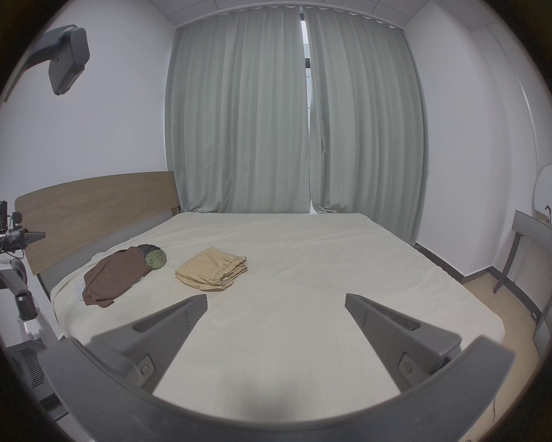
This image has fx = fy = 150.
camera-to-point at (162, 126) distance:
120.4 cm
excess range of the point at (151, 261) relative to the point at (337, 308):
18.4 cm
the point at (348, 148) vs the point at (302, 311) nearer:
the point at (302, 311)
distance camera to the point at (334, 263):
61.5 cm
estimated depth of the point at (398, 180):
122.4 cm
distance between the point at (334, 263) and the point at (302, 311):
30.1 cm
